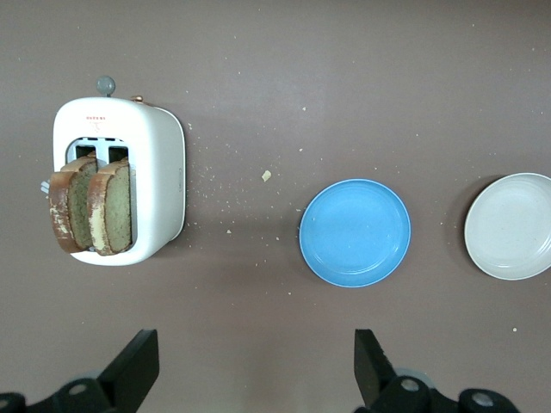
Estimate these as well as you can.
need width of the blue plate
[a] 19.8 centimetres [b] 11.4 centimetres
[a] 19.8 centimetres
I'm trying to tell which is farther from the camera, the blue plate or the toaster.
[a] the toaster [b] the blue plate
[b] the blue plate
